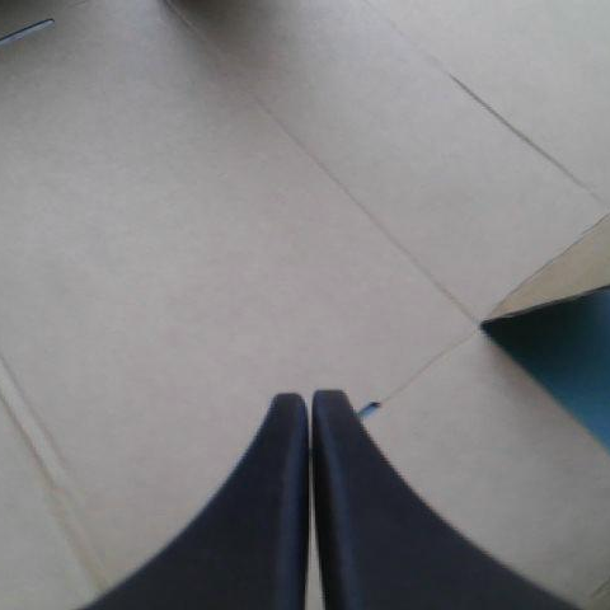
1. How far are the fingers' ends from the board at (220,229)?
A. 746 mm B. 179 mm C. 1524 mm D. 365 mm
B
